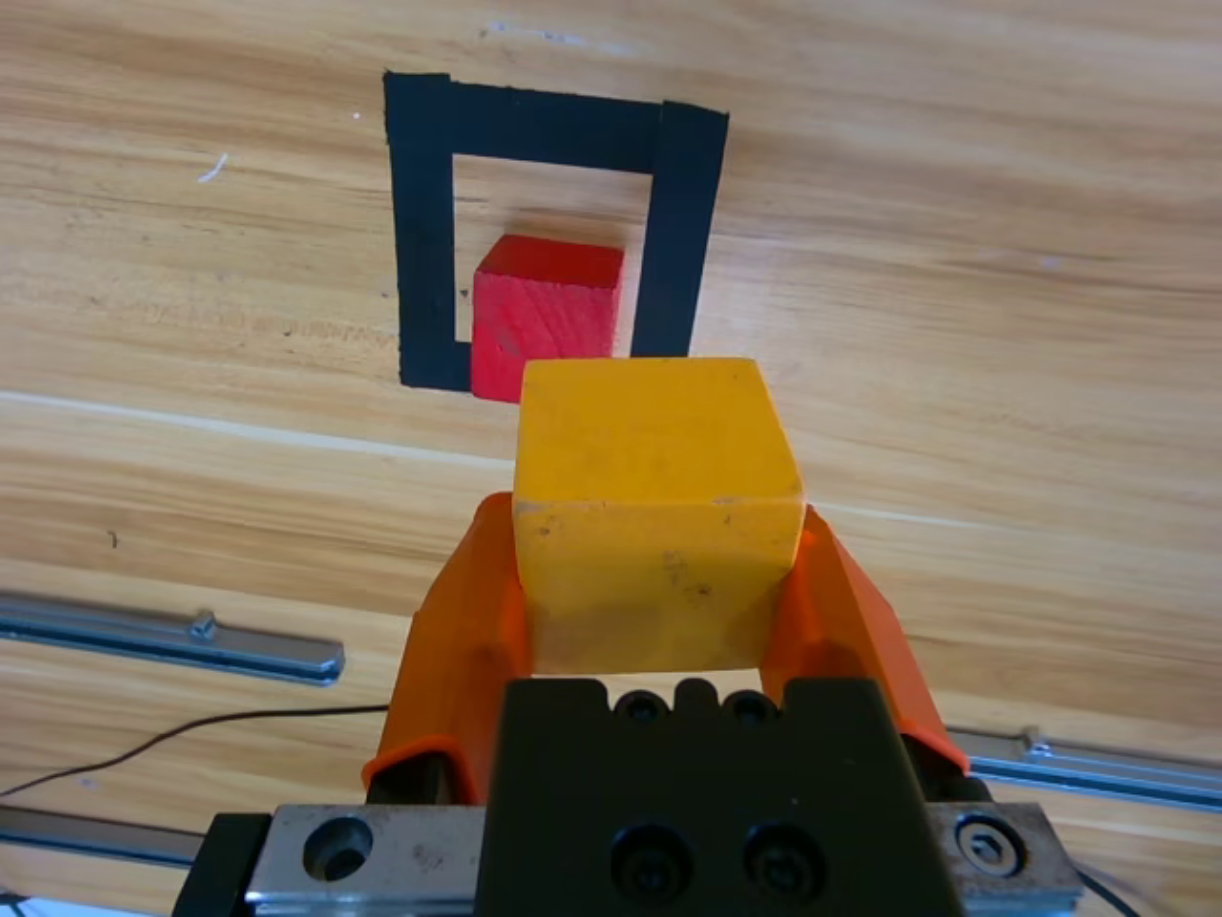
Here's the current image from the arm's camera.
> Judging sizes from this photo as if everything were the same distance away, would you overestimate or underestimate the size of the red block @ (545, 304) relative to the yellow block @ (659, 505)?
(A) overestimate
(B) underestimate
(B) underestimate
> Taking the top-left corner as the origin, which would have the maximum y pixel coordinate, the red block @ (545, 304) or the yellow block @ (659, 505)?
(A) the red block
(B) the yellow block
(B) the yellow block
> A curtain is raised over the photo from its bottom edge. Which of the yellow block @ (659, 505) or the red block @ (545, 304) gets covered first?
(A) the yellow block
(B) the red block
(A) the yellow block
